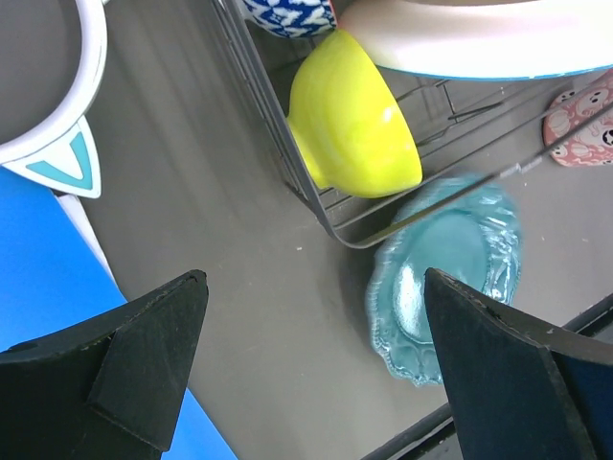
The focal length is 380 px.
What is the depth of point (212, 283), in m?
0.299
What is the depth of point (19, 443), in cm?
6.3
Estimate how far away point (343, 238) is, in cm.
33.9
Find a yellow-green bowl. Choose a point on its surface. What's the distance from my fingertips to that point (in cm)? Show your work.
Where the fingertips would meet: pixel (313, 279), depth: about 14.9 cm
Yellow-green bowl: pixel (350, 126), depth: about 20.6 cm
Forward = object depth - fingertip depth = 20.6 - 14.9 = 5.7 cm
Right of the fingertips: about 2.0 cm
Down from the fingertips: about -7.7 cm
Straight-line distance = sqrt(forward^2 + right^2 + down^2) = sqrt(5.7^2 + 2.0^2 + (-7.7)^2) = 9.8 cm
